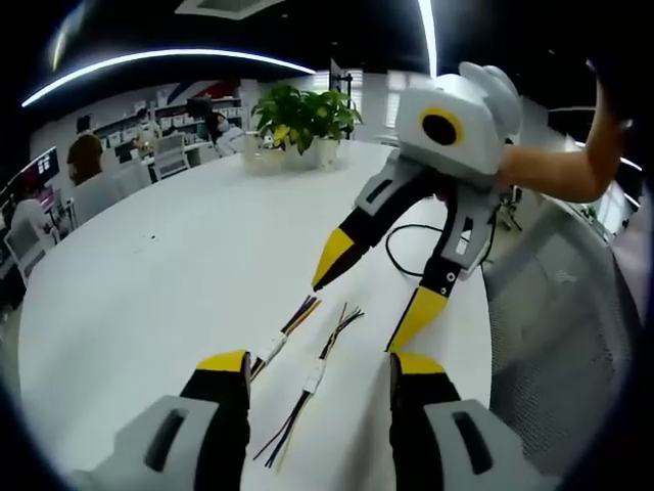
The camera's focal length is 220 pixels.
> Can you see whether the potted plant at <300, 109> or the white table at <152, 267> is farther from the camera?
potted plant
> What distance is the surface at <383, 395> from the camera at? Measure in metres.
0.151
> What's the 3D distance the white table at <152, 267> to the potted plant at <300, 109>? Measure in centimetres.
61.9
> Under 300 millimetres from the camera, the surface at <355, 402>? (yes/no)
Yes.
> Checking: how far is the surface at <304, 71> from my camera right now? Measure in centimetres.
432.3
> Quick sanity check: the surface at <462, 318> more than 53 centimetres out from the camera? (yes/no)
No.
